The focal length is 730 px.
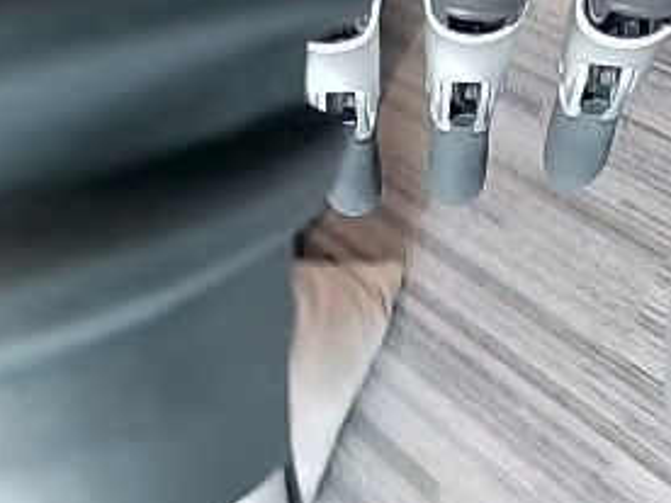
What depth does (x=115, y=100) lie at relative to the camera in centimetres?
5.4

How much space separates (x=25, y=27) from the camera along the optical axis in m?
0.048

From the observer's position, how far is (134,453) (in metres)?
0.065

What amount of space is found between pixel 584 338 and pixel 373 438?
233mm

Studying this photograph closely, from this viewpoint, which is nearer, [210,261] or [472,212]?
[210,261]

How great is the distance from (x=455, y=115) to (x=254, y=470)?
0.392 ft

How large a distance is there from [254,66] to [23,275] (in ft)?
0.078

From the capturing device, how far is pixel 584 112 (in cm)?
16.3

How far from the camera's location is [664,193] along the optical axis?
0.548 metres

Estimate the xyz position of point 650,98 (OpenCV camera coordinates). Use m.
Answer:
(0.246, -0.120, 0.559)

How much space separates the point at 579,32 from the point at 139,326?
0.115 meters

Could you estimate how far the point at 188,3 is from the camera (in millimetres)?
53

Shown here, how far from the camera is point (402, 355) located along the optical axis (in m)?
0.691

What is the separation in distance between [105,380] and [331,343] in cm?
67.2

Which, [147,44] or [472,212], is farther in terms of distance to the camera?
[472,212]

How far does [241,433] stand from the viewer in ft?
0.235

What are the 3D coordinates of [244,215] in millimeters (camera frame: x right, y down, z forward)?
(-8, -3, 63)

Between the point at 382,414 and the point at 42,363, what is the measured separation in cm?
66.2

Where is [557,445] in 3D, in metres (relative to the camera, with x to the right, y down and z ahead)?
(0.182, 0.159, 0.590)

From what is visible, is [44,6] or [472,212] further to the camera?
[472,212]

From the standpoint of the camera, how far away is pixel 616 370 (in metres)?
0.563
